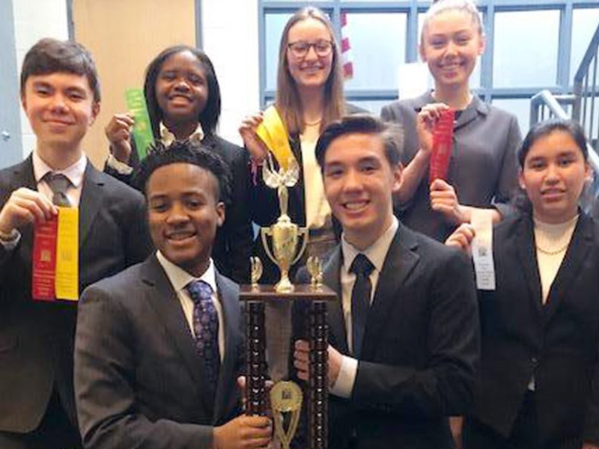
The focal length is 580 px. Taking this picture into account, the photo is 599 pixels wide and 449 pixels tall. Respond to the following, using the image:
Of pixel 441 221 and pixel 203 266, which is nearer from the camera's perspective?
pixel 203 266

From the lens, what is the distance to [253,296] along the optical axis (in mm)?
1124

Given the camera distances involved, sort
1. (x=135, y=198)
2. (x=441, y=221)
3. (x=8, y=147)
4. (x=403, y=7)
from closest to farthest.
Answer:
1. (x=135, y=198)
2. (x=441, y=221)
3. (x=8, y=147)
4. (x=403, y=7)

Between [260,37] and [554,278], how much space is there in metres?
4.07

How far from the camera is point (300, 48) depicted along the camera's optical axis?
72.7 inches

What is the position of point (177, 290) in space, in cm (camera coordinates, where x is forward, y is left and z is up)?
(124, 26, -14)

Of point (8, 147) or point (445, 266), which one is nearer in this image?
point (445, 266)

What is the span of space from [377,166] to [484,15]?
4.76m

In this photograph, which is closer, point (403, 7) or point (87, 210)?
point (87, 210)

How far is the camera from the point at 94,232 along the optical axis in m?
1.39

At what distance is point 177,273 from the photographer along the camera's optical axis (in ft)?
4.10

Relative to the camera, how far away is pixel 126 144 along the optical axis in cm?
169

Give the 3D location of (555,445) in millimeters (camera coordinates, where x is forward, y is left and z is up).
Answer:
(1501, -657, -567)

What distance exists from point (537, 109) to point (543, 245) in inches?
92.9

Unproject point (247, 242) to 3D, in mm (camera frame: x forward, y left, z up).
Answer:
(1845, 165, -56)

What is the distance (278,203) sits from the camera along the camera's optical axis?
183 centimetres

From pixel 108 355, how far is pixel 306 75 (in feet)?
3.61

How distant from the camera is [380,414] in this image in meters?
1.30

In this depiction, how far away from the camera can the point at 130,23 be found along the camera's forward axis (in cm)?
467

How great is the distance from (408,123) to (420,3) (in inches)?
158

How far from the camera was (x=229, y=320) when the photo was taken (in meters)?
1.27

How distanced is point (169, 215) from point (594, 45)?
3179 millimetres

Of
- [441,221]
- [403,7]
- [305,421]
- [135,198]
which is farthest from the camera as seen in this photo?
[403,7]
